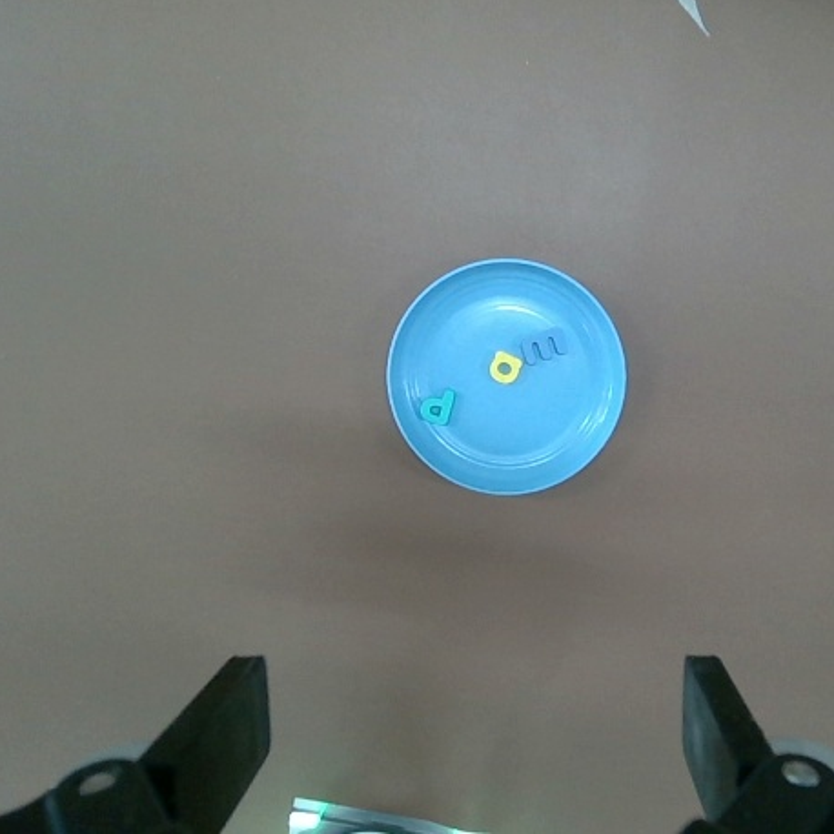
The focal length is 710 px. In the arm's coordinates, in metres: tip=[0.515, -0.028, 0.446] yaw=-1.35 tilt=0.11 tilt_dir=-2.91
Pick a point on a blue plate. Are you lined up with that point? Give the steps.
Blue plate: at (510, 423)
Where the gripper would land: (510, 374)
Gap right in the picture ≈ 0.000 m
Gap up in the picture ≈ -0.042 m
Picture right, in the arm's axes = (cos(yaw), sin(yaw)) = (cos(-1.35), sin(-1.35)) = (0.219, -0.976)
Picture up, in the arm's axes = (-sin(yaw), cos(yaw)) = (0.976, 0.219)
Move = gap right * picture right + gap up * picture up = 0.000 * (0.219, -0.976) + (-0.042) * (0.976, 0.219) = (-0.041, -0.009) m
Target = tip + move = (0.515, -0.028) + (-0.041, -0.009) = (0.474, -0.037) m
Distance to move = sqrt((-0.041)^2 + (-0.009)^2) = 0.042 m
Lined up (within 0.02 m)? 0.042 >= 0.02, so no
